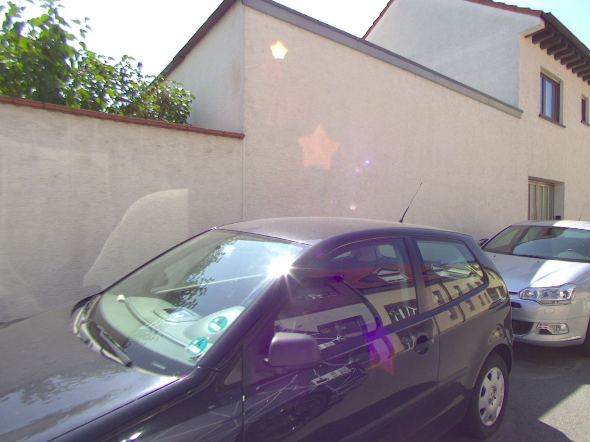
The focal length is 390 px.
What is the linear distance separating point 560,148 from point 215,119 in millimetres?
10117

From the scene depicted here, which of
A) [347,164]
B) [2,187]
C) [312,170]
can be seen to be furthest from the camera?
[347,164]

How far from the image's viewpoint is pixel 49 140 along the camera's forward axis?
343 centimetres

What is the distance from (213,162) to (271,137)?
0.84 meters

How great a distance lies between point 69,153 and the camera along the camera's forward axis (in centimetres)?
354

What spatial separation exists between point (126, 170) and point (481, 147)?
22.6 ft

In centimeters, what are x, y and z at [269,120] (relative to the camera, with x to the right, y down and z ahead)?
(-31, -119, 478)

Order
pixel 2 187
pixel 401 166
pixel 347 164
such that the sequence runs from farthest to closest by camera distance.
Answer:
pixel 401 166 → pixel 347 164 → pixel 2 187

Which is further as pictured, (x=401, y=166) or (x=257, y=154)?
(x=401, y=166)

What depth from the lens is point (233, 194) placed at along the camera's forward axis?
4.48m

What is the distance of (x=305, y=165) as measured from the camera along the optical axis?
5102 millimetres

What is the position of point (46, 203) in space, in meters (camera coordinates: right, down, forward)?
(-2.09, -0.15, 3.40)

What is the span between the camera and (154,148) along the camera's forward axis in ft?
13.0

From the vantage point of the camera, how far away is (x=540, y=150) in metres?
9.70

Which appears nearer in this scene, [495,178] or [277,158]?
[277,158]

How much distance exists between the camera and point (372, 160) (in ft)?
19.3

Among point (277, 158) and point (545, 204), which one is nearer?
point (277, 158)

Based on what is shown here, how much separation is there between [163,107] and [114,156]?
1055 millimetres

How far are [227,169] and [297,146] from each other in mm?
1054

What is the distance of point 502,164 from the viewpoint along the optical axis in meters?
8.40

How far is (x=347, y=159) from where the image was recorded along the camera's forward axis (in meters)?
5.57

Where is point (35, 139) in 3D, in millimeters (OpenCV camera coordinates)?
(-2153, -658, 3359)

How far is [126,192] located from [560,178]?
11430mm
